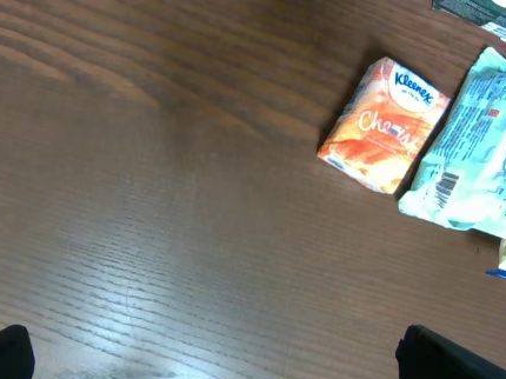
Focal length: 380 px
Prompt: After a 180-degree roll of the camera about its lens axis, is the green packet at column 472, row 187 pictured to the left or right of the orange Kleenex pack?
Response: left

Prompt: If the photo were flipped upside down, which of the orange Kleenex pack or the green packet at column 472, row 187 would end up nearer the bottom edge?
Response: the orange Kleenex pack

Prompt: If this photo were placed immediately to the left of another photo, would the orange Kleenex pack be closer to the join than to this photo's outer edge?
Response: yes

